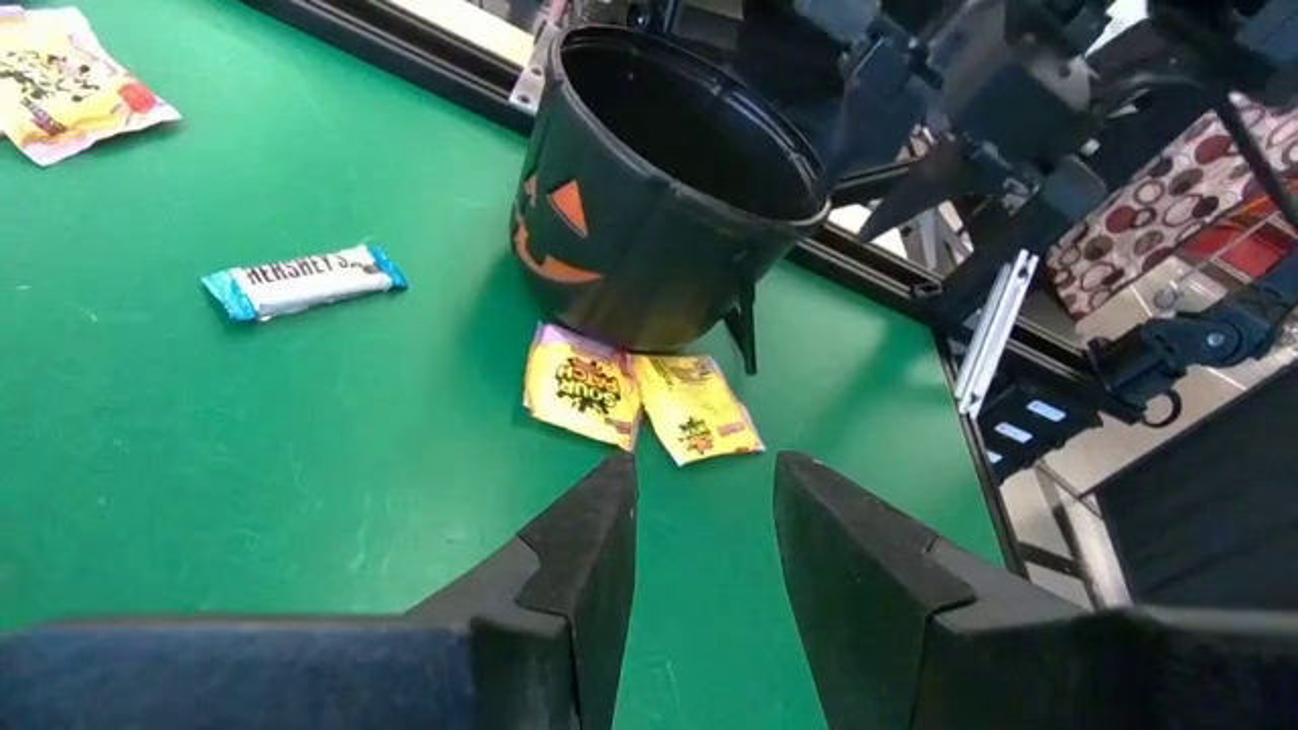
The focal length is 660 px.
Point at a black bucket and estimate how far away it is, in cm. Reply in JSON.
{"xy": [664, 203], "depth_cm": 31.0}
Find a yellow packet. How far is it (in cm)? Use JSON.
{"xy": [704, 428], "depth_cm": 40.2}
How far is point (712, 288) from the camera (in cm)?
35.8
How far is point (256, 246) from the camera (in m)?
0.348
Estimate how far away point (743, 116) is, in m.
0.414
